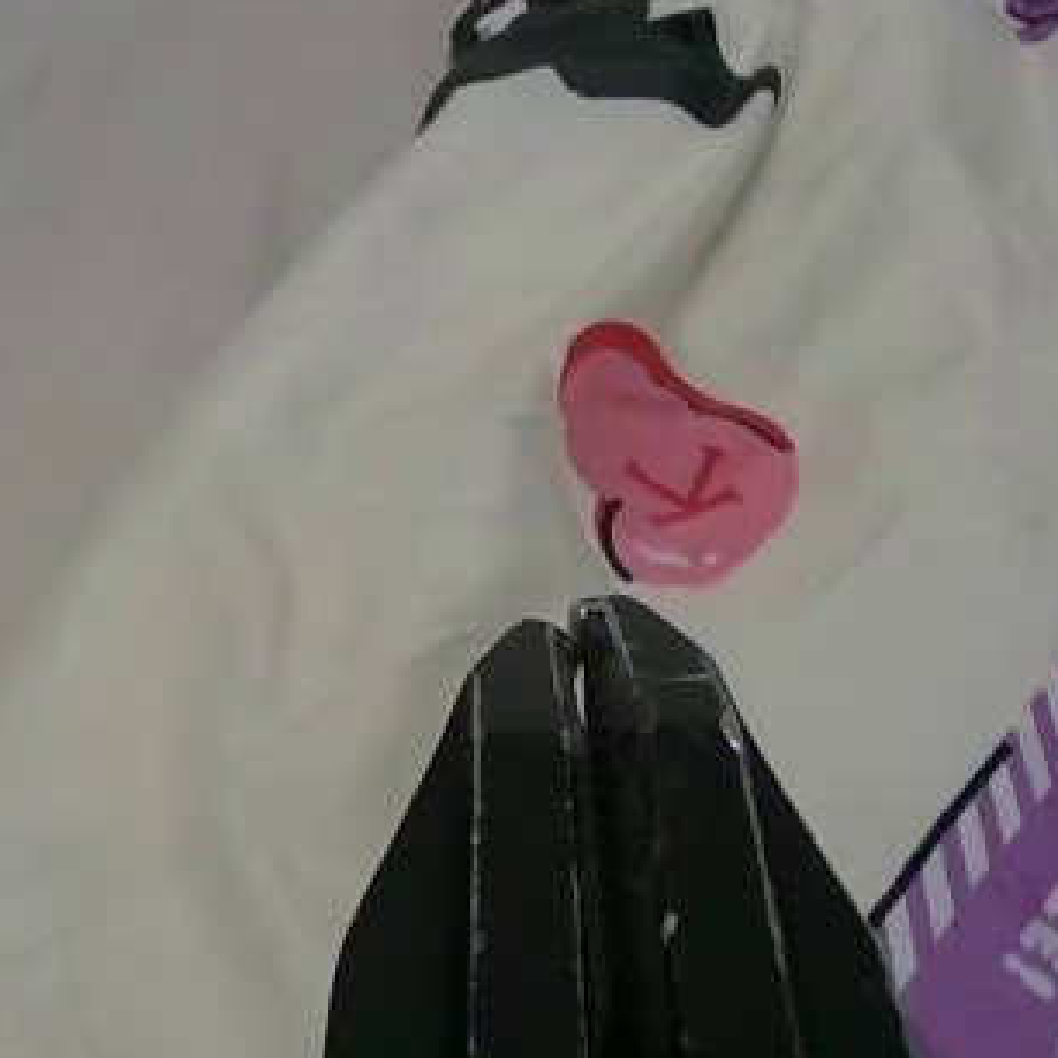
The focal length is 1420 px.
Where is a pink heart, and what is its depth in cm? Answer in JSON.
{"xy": [672, 461], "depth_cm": 32.8}
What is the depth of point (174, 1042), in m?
0.23
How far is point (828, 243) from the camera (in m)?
0.39
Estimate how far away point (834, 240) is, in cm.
39.4
